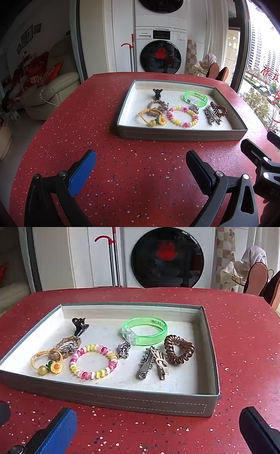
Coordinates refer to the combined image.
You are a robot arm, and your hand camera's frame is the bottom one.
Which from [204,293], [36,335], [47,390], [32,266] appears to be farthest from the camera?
[32,266]

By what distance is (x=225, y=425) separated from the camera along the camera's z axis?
17.3 centimetres

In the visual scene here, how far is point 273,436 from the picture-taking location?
64 millimetres

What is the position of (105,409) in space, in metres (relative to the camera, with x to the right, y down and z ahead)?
(-0.039, 0.076, 0.203)

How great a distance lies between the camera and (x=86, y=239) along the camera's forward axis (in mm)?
1209

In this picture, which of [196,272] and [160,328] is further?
[196,272]

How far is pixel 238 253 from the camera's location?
116.0 cm

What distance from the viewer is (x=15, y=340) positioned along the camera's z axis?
0.350 metres

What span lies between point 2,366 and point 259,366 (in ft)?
1.242

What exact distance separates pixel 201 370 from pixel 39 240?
1223 mm

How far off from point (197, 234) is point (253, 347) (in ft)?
3.598

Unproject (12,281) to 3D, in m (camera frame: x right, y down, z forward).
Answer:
(-1.030, -0.485, 1.248)

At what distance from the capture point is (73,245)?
3.389ft

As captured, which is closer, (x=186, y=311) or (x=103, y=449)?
(x=103, y=449)

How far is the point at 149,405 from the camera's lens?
0.185 m

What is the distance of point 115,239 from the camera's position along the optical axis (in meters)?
1.034

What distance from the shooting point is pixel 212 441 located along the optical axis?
0.524 feet

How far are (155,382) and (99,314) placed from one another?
0.678 ft

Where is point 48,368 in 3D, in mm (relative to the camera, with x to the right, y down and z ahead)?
(-131, 37, 249)

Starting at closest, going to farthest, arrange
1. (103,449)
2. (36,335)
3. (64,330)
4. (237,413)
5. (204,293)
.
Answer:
(103,449)
(237,413)
(36,335)
(64,330)
(204,293)

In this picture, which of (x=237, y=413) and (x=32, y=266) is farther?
(x=32, y=266)

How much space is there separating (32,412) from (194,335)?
10.62 inches

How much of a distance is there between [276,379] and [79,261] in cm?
124.8
